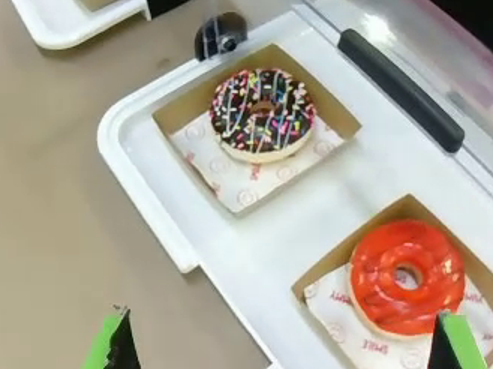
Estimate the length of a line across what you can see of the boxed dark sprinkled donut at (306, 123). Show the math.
Real size ≈ 12.8 cm
Opposite edges: (218, 69), (296, 177)
Size in pixels = √((296 - 218)² + (177 - 69)²) = 133 px
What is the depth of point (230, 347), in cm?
41.1
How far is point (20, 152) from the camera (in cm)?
50.3
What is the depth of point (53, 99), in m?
0.53
